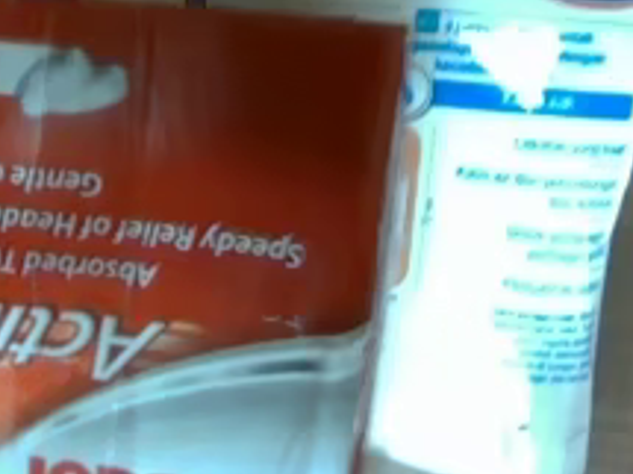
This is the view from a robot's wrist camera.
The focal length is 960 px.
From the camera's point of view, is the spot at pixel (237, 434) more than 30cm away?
No.
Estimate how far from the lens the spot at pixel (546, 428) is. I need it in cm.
Around 14.4cm.
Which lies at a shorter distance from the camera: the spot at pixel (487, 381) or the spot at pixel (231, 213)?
The spot at pixel (231, 213).
